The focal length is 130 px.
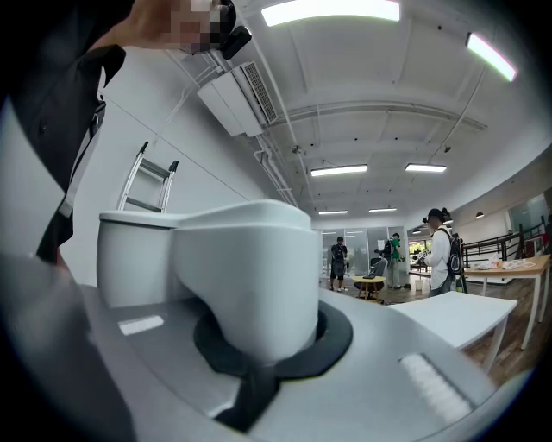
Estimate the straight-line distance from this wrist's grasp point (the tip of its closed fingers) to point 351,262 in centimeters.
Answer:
648.7

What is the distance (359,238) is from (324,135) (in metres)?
4.861

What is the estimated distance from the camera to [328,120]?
6.551ft

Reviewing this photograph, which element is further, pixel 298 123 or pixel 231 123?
pixel 298 123

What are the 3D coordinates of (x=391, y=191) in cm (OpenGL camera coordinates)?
(471.3, 116.2, -440.5)

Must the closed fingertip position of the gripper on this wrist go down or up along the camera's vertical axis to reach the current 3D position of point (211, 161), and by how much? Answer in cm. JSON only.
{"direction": "up", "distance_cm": 86.2}

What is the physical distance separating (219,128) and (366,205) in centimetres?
636.9

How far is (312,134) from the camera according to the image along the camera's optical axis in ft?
7.819

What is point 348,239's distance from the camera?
555.5cm

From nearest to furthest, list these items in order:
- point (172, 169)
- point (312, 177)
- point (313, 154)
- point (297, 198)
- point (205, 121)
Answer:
1. point (172, 169)
2. point (205, 121)
3. point (313, 154)
4. point (312, 177)
5. point (297, 198)

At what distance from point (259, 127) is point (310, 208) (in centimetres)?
487.3

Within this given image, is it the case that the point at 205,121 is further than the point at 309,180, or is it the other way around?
the point at 309,180

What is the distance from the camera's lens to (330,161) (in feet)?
10.581

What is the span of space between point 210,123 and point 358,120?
8.378 ft

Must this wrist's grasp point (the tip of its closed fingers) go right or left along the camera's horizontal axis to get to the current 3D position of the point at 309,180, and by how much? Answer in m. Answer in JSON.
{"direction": "right", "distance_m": 1.074}

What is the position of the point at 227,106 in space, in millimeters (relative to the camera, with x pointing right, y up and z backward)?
(-628, 1379, -1246)

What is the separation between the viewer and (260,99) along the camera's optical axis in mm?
1210

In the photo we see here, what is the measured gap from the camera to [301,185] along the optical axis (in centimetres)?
466.8

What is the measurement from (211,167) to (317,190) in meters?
4.282

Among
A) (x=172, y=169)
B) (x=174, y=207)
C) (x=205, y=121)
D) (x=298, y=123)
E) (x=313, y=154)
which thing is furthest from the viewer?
(x=313, y=154)

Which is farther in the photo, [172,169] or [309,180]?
[309,180]

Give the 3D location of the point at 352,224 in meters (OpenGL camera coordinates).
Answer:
(3.435, -0.235, -5.601)

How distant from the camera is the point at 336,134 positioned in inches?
90.99

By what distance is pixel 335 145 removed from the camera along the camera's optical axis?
262.5 cm

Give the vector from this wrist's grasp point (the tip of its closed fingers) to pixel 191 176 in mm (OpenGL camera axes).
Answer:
(-1012, 552, -1225)

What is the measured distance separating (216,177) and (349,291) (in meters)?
4.148

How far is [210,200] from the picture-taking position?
5.260ft
